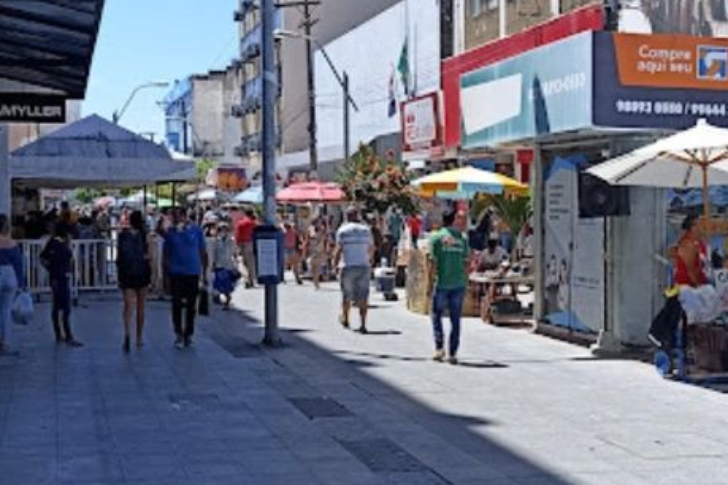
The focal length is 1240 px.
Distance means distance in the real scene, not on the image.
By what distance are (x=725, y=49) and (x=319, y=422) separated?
6.74 m

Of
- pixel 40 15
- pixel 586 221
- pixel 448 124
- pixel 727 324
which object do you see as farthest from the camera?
pixel 448 124

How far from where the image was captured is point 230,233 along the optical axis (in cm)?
2265

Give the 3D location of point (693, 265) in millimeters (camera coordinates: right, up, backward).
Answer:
(3396, -237, -12830)

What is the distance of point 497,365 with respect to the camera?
14027 millimetres

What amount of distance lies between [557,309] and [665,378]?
150 inches

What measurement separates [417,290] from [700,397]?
8.79 m

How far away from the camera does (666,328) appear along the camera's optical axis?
42.4 feet

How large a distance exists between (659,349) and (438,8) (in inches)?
927

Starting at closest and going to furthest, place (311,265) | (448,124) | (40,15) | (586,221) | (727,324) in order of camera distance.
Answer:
(40,15) < (727,324) < (586,221) < (448,124) < (311,265)

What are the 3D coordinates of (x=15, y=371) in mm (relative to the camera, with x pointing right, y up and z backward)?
(-3764, -1394, -13348)

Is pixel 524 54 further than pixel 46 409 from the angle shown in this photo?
Yes

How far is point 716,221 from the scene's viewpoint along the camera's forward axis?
47.3ft

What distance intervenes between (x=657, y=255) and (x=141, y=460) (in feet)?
25.0

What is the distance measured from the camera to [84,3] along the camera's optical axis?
8704 millimetres

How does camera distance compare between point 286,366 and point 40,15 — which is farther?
point 286,366

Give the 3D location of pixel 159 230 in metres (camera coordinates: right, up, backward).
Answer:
(-3.70, 0.21, -22.44)

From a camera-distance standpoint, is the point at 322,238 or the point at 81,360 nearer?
the point at 81,360

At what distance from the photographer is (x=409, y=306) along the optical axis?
20713 mm

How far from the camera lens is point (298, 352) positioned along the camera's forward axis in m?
15.1

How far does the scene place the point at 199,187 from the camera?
6272cm

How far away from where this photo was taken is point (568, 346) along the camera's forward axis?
1578 cm

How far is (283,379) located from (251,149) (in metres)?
66.2
